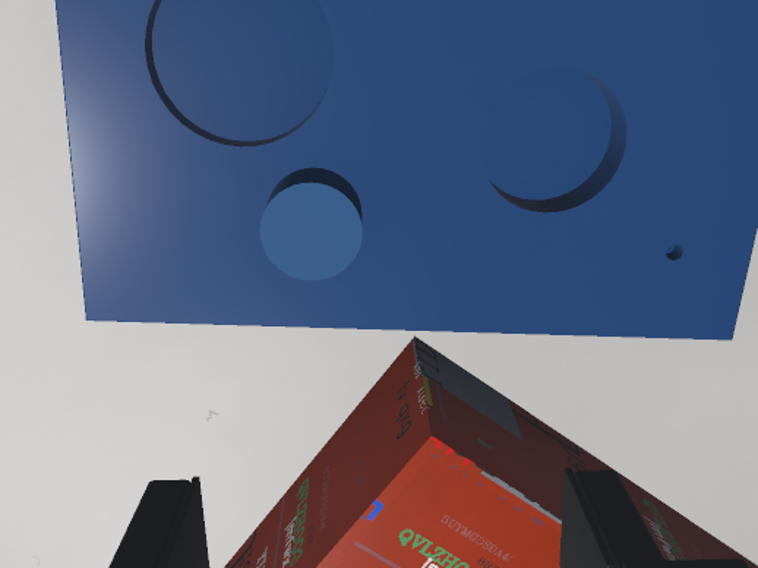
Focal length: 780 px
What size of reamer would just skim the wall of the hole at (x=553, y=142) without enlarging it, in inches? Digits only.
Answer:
1.5
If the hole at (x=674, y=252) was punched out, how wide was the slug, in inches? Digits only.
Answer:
0.2
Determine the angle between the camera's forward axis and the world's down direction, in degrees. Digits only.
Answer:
21
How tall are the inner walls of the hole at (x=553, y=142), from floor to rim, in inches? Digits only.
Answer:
0.5
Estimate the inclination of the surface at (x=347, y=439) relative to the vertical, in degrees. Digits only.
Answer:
0
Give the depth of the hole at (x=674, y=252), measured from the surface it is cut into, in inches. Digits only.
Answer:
0.2
